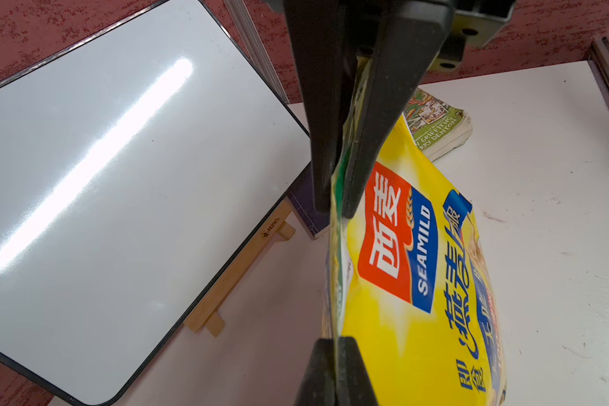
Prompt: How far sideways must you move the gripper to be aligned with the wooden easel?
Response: Left 15.9 centimeters

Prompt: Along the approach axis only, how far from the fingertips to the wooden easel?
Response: ~19.1 centimeters

